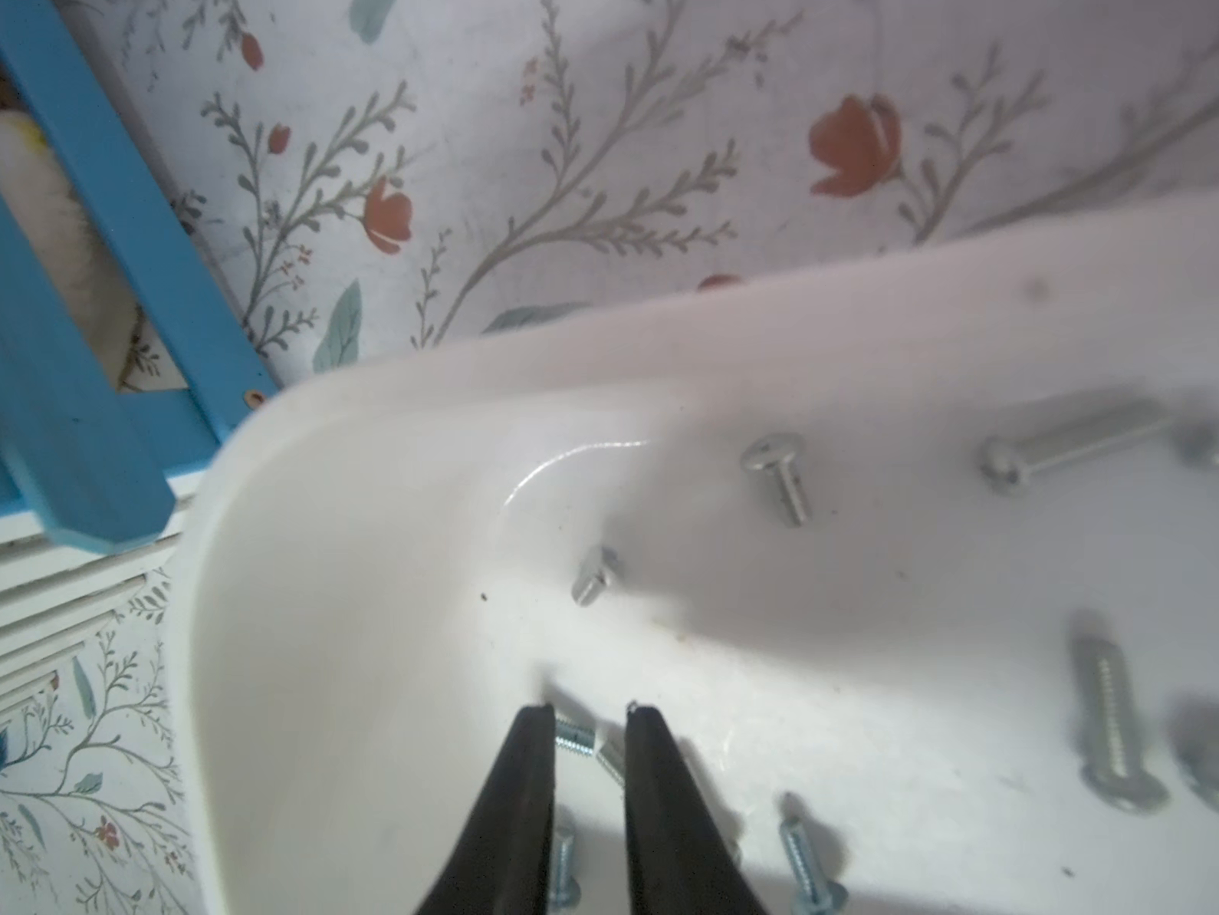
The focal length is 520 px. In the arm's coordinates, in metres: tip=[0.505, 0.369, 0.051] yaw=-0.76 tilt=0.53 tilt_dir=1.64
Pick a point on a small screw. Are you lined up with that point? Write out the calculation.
Small screw: at (574, 742)
Going straight down, the gripper lands at: (632, 671)
Error right in the picture ≈ -0.014 m
Error up in the picture ≈ -0.019 m
Picture right, in the arm's axes = (cos(yaw), sin(yaw)) = (cos(-0.76), sin(-0.76)) = (0.725, -0.689)
Picture up, in the arm's axes = (-sin(yaw), cos(yaw)) = (0.689, 0.725)
Move = error right × picture right + error up × picture up = -0.014 × (0.725, -0.689) + (-0.019) × (0.689, 0.725) = (-0.023, -0.004) m
Goal = tip + move = (0.505, 0.369) + (-0.023, -0.004) = (0.482, 0.365) m
Length of the move = √((-0.023)² + (-0.004)²) = 0.023 m
Lined up (within 0.02 m)? 0.023 ≥ 0.02, so no
